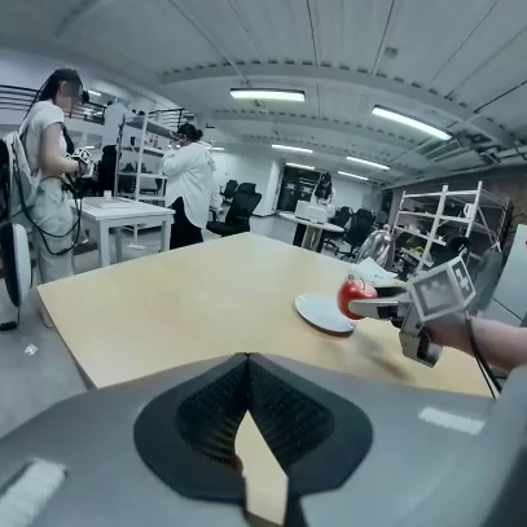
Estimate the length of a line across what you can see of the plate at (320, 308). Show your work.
Real size ≈ 14.6 cm
Edge pixels: (297, 299), (354, 327)
Size in the image = sqrt((354 - 297)^2 + (327 - 299)^2) = 64 px
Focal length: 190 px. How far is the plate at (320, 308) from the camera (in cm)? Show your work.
Depth = focal length * real size / size in the image = 190 * 14.6 / 64 = 43.3 cm
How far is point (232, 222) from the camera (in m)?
2.79
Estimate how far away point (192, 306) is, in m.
0.38
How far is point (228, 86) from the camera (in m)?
2.83
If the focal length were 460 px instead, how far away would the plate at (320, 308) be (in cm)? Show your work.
Depth = focal length * real size / size in the image = 460 * 14.6 / 64 = 104.9 cm
